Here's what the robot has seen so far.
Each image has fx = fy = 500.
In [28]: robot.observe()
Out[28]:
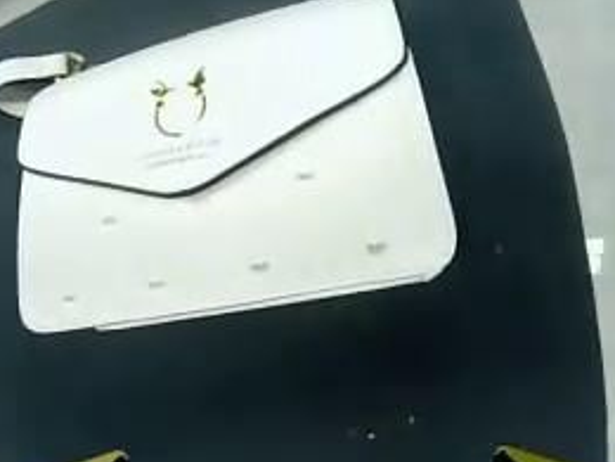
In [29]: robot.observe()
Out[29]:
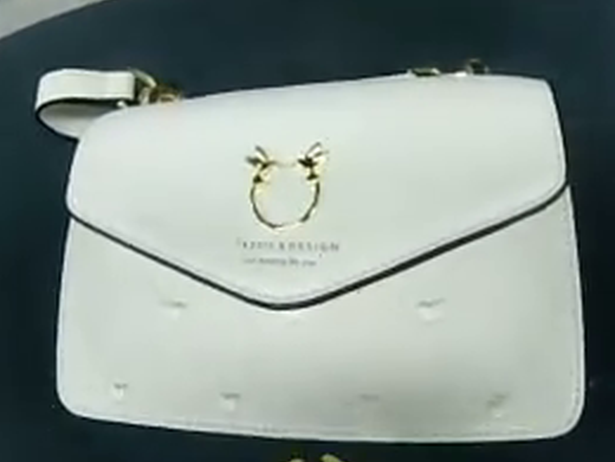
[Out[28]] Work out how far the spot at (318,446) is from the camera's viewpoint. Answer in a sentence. It's about 0.238 m away.
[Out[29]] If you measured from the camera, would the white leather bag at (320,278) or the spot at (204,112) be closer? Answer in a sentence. I'd say the white leather bag at (320,278).
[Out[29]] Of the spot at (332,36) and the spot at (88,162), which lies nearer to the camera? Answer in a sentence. The spot at (88,162) is nearer the lens.
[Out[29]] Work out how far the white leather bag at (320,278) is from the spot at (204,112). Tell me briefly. Around 0.080 m.
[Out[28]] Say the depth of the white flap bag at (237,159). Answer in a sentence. That's 0.189 m.
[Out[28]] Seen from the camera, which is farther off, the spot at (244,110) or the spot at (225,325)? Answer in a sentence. The more distant is the spot at (225,325).
